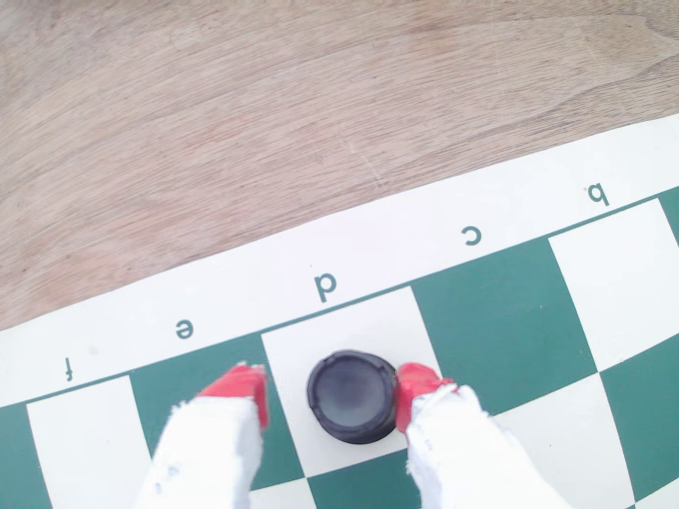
Which of pixel (x=28, y=163) or pixel (x=657, y=411) is the shorter distance from the camera?
Pixel (x=657, y=411).
Which of pixel (x=290, y=132) or pixel (x=634, y=397) is the shorter distance from the camera?
Pixel (x=634, y=397).
Find the distance between pixel (x=657, y=411) and the cream square at (x=358, y=328).
81 mm.
